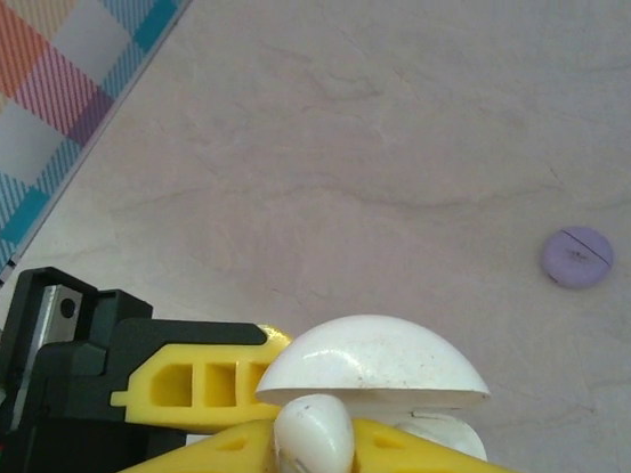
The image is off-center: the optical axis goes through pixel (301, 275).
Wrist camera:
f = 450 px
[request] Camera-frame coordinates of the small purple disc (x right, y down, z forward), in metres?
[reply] (0.216, -0.011, 0.350)
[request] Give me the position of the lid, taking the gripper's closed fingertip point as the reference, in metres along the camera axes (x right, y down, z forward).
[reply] (0.012, -0.019, -0.007)
